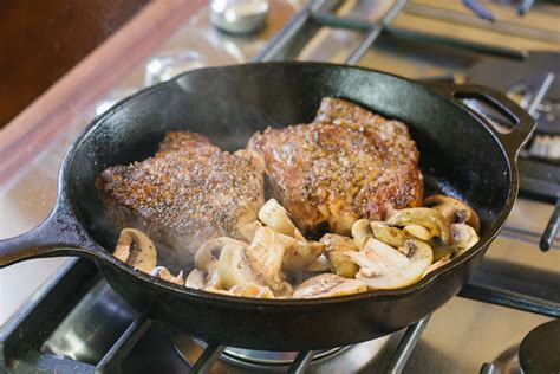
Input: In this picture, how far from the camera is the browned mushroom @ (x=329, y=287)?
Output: 675 millimeters
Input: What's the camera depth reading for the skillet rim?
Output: 613 millimeters
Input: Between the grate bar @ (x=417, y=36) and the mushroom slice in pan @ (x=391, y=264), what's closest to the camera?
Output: the mushroom slice in pan
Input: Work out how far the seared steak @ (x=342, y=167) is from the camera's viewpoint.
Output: 774 millimeters
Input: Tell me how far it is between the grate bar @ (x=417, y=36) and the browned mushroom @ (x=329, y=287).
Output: 379 millimeters
